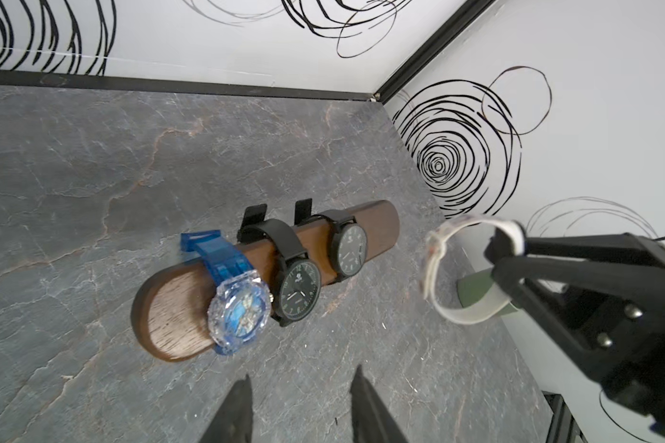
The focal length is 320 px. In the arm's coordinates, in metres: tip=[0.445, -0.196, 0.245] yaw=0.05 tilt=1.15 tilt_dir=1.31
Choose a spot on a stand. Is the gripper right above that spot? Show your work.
Stand: pixel (378, 230)
Going straight down, the gripper lands at: (134, 419)
Offset right in the image ≈ 0.141 m
Offset up in the image ≈ 0.136 m
Image right, in the arm's axes = (cos(yaw), sin(yaw)) = (cos(0.05), sin(0.05)) = (0.999, 0.050)
Image up, in the arm's axes = (-sin(yaw), cos(yaw)) = (-0.050, 0.999)
Move = offset right × image right + offset up × image up = 0.141 × (0.999, 0.050) + 0.136 × (-0.050, 0.999) = (0.134, 0.143) m
Target = tip + move = (0.445, -0.196) + (0.134, 0.143) = (0.579, -0.053) m
Distance to move = √(0.134² + 0.143²) = 0.196 m
Lined up (within 0.02 m)? 0.196 ≥ 0.02, so no
